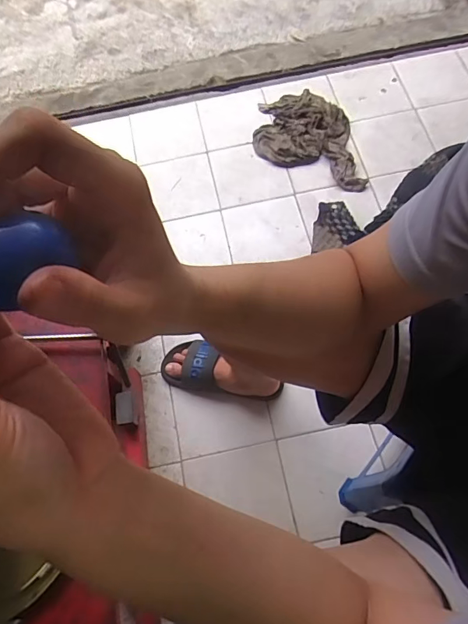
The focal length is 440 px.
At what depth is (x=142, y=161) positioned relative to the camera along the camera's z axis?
1.22 metres

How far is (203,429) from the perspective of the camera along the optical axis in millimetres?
900

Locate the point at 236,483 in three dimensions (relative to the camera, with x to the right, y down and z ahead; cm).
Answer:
(0.6, 33.7, 86.6)

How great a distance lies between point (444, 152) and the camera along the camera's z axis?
42.38 inches

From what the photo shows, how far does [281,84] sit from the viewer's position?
4.066ft

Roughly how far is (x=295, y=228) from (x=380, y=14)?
80.4 centimetres

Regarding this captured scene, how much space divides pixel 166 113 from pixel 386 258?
106.5 cm

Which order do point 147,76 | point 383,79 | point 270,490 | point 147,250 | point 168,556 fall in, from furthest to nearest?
point 147,76
point 383,79
point 270,490
point 168,556
point 147,250

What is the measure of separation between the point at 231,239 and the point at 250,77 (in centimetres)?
53.9

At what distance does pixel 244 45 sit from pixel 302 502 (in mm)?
1314

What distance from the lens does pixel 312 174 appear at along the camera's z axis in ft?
3.71

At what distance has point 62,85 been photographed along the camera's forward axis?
4.603 ft

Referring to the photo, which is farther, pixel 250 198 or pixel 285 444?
pixel 250 198

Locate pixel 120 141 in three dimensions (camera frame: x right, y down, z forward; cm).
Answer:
(-30.9, -46.4, 122.3)

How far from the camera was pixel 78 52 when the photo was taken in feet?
4.70

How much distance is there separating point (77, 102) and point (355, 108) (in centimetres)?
81.4

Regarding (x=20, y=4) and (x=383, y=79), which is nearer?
(x=383, y=79)

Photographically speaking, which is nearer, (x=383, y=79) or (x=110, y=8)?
(x=383, y=79)

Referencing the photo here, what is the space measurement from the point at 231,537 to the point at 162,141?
1.14 m

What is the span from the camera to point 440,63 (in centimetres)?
121.5

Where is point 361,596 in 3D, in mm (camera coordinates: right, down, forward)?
(85, 192, 294)

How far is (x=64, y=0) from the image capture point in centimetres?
153.0

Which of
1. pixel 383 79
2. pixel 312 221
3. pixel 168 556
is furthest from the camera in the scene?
pixel 383 79
